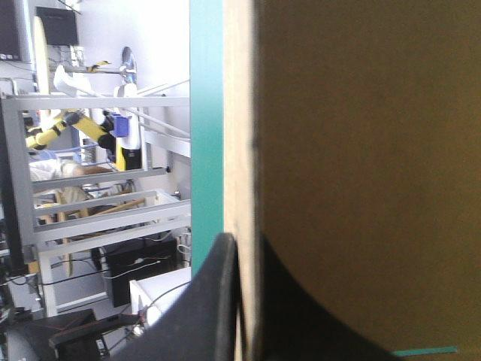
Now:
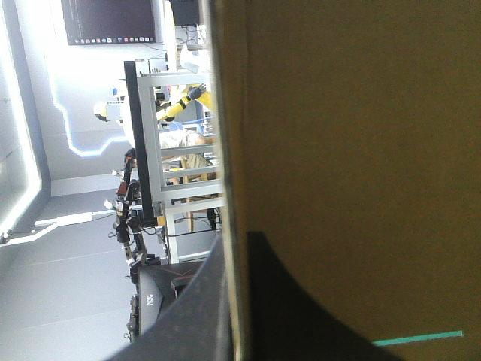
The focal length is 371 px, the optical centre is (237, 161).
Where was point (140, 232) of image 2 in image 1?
[7, 283]
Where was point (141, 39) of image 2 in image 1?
[3, 56]
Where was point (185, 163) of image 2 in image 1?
[60, 197]
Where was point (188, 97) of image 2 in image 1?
[63, 123]
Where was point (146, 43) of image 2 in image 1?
[9, 61]
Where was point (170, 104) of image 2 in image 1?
[40, 130]
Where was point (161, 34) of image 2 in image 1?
[27, 53]
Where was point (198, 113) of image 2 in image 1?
[73, 140]
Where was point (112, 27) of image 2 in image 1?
out of view
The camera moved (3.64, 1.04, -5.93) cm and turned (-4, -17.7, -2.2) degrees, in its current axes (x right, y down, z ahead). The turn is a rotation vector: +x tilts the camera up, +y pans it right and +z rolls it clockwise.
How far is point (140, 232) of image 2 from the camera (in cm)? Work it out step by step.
Match in image 1: (7, 283)
Lens distortion: small
Without the rotation = (7, 283) rotated by (4, 17.7, 2.2) degrees = (143, 236)
Parallax in y = 236 - 232 = 4 px, too small to triangulate
Depth ≈ 205.6 cm
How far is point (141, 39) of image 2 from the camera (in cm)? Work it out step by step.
Match in image 1: (3, 56)
Lens distortion: small
Without the rotation = (3, 56) rotated by (4, 17.7, 2.2) degrees = (142, 37)
Parallax in y = 37 - 39 = -2 px, too small to triangulate
Depth ≈ 518.2 cm
